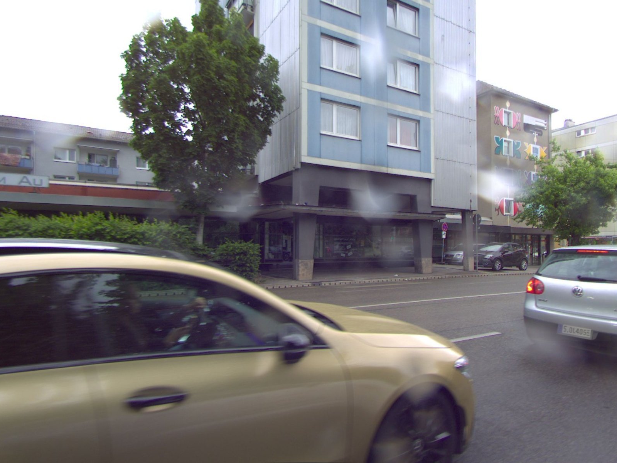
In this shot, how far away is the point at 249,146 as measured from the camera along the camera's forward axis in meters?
14.2

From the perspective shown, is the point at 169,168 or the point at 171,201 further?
the point at 171,201

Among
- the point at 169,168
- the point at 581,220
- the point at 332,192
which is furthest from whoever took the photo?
the point at 581,220

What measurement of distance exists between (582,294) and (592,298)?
0.35ft

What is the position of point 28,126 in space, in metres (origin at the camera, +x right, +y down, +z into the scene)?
(-27.52, -9.91, 37.69)

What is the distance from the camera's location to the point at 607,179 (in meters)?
24.7

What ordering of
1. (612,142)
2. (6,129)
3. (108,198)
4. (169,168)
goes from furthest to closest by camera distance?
1. (612,142)
2. (6,129)
3. (108,198)
4. (169,168)

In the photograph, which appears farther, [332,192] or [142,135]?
[332,192]

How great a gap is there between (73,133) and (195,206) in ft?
113

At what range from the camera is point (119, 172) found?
42296 millimetres

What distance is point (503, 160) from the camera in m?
36.5

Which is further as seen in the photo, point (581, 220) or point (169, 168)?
point (581, 220)

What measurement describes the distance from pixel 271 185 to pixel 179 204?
21.1ft

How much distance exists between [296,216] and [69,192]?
8194 mm

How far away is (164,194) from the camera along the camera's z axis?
17.2 m

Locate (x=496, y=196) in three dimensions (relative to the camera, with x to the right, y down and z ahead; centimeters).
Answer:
(1776, -317, 3582)

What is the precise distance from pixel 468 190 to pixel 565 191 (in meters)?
11.3

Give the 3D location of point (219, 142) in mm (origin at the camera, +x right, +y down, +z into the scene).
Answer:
(-3017, -2878, 12889)

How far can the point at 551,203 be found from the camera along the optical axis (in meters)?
27.9

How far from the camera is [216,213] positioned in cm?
1776

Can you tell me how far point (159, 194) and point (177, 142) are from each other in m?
4.43

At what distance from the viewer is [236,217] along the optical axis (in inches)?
764

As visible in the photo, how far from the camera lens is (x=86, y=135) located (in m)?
40.7
